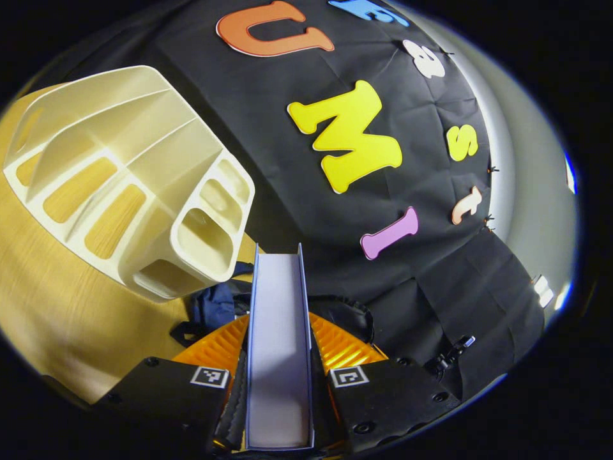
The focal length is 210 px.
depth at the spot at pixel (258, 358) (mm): 90
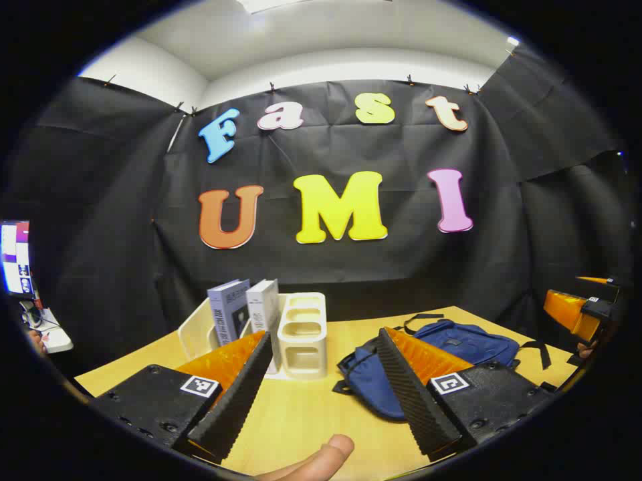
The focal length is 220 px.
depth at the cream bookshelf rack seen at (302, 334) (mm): 423
